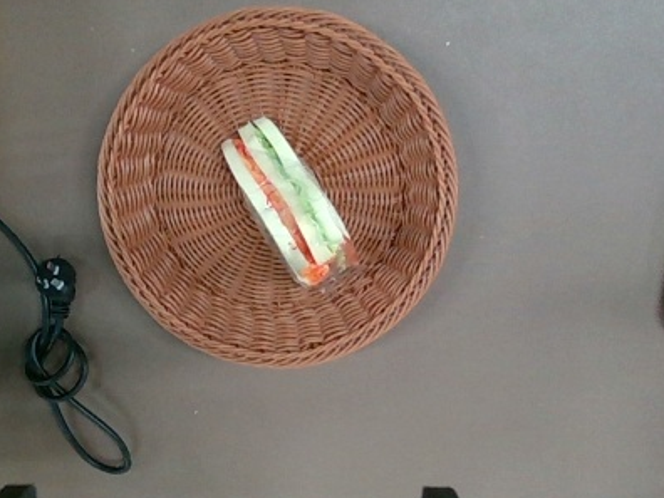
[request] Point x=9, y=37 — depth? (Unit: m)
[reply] The distance between the camera and point x=9, y=37 comes out to 0.546 m.
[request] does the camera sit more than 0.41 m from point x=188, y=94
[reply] yes
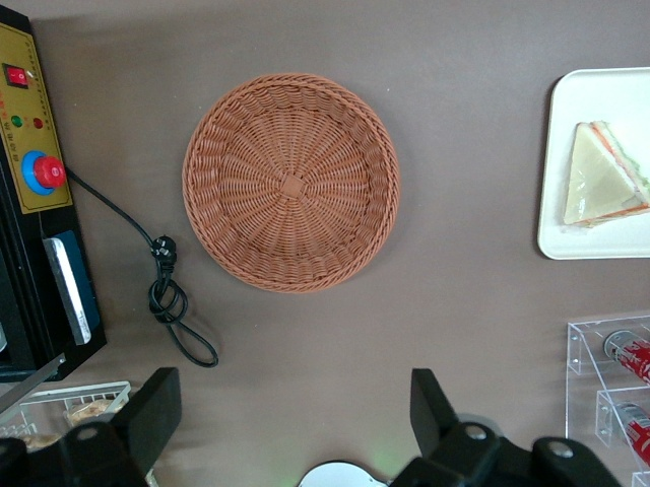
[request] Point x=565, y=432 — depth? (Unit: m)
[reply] The distance between the camera and point x=565, y=432 comes out to 0.671 m.
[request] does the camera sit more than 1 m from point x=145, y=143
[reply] no
